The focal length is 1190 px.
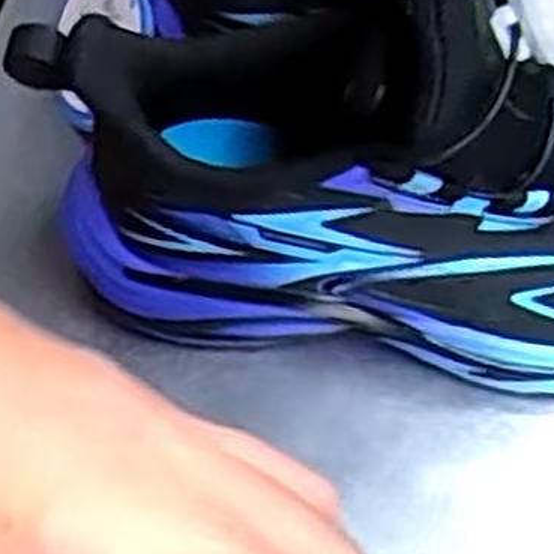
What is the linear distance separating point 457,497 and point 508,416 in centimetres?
2.8

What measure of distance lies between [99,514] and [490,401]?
0.615 feet

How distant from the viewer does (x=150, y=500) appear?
0.18 m

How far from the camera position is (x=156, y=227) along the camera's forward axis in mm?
311

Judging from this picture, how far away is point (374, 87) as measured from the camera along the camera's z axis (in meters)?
0.29

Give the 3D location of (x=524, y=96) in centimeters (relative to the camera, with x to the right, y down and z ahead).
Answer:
(5.7, -4.1, 27.3)

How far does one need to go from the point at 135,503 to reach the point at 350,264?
0.461 ft

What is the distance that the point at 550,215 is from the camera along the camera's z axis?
0.31m

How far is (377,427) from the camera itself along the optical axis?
1.107 ft

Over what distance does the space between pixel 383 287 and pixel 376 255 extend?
0.01 metres

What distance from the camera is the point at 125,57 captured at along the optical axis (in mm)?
289

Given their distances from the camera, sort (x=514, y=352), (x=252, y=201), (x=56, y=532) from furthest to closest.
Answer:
(x=514, y=352)
(x=252, y=201)
(x=56, y=532)

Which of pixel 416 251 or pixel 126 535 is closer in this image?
pixel 126 535

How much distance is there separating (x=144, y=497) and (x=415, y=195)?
0.14 m

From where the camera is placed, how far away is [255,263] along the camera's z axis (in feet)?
1.02

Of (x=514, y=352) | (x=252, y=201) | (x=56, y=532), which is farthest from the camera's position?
(x=514, y=352)

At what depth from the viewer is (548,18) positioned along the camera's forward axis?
0.26 meters

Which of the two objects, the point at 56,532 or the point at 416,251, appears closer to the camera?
the point at 56,532

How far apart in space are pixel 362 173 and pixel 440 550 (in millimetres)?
105

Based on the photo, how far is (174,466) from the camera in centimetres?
18.8

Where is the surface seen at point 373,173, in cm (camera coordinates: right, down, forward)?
(2.3, -2.5, 28.5)

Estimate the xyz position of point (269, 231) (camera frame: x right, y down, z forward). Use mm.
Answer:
(-2, -11, 302)
